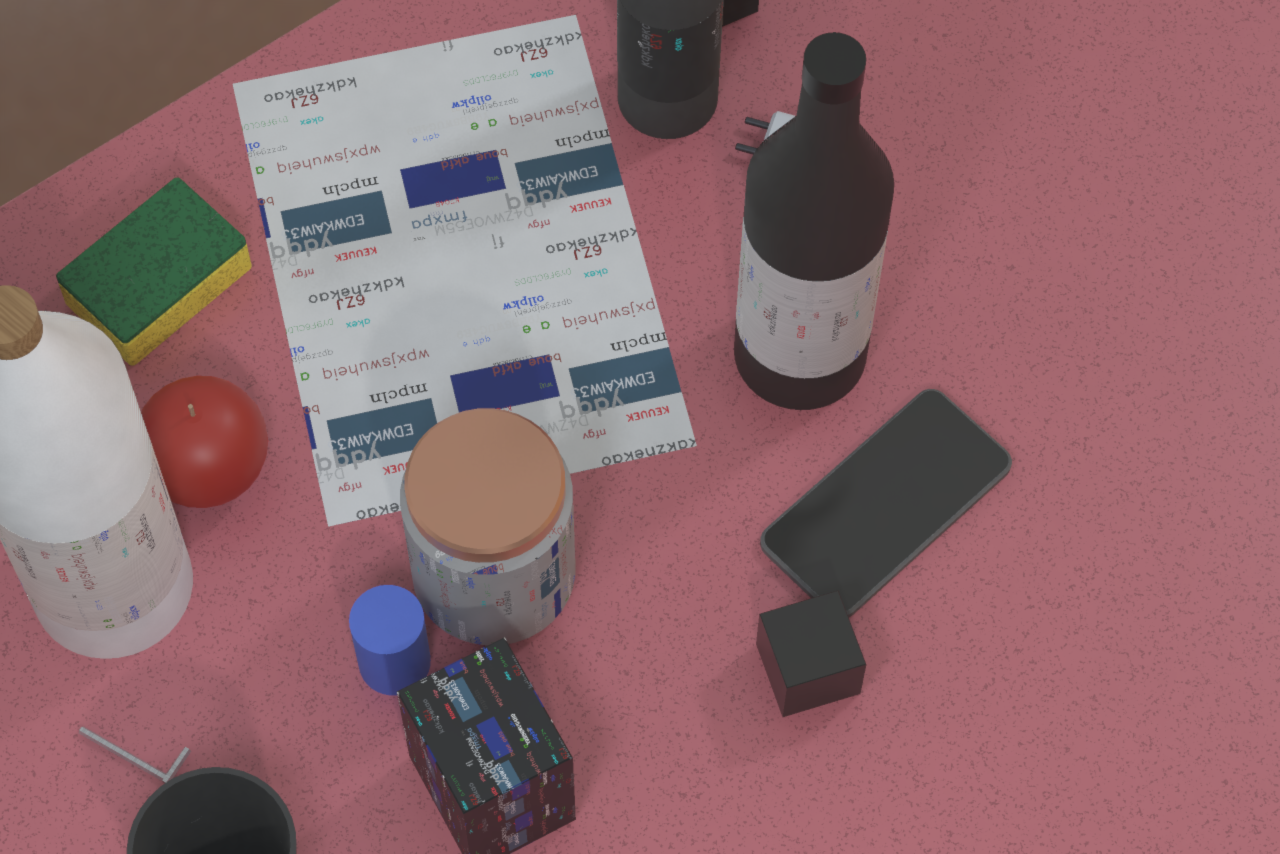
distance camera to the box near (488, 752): 145 centimeters.
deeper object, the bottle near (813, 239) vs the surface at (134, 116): The surface at (134, 116).
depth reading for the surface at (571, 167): 171 centimeters.
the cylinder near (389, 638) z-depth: 151 centimeters.
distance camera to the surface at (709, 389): 165 centimeters.
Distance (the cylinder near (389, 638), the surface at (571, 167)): 34 centimeters.
